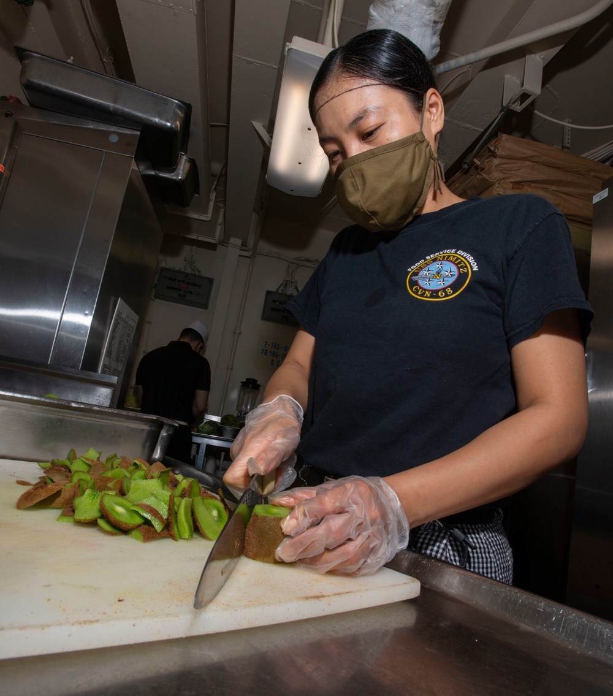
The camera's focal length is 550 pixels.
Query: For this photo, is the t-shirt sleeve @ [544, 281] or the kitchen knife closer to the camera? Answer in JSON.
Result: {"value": "kitchen knife"}
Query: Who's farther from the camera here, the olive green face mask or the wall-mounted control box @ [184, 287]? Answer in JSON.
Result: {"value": "wall-mounted control box"}
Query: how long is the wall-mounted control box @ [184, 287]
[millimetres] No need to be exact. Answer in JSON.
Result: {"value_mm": 388}
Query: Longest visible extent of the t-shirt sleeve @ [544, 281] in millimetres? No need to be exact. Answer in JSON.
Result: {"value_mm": 177}
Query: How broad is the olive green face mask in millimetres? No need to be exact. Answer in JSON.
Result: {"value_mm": 170}
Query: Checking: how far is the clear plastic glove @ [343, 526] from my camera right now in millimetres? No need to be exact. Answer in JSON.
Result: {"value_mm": 611}
